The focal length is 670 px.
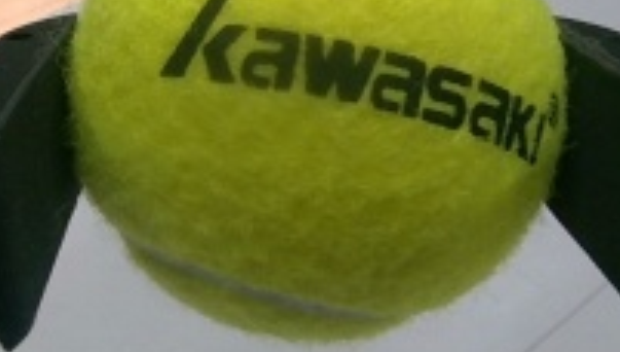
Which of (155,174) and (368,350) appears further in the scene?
(368,350)

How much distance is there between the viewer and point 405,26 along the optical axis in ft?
0.201

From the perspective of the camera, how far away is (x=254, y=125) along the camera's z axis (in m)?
0.061

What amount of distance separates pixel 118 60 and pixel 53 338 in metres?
0.209

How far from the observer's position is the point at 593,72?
8.9 cm

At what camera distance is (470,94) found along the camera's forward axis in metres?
0.064

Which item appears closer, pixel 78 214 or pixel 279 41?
pixel 279 41

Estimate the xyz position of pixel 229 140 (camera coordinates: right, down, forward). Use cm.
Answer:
(-0.7, -0.3, 6.2)

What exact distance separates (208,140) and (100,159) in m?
0.015

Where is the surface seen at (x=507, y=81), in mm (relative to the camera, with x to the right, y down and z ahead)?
(19, -9, 67)

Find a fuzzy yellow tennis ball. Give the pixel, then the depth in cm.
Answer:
(313, 88), 6.0 cm

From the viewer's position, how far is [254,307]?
0.074m

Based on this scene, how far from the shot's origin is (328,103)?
0.060m

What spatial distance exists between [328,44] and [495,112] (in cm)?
1.9

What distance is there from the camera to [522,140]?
0.231 ft

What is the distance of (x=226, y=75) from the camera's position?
0.198 feet

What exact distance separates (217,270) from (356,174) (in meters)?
0.018

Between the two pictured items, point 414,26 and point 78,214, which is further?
point 78,214
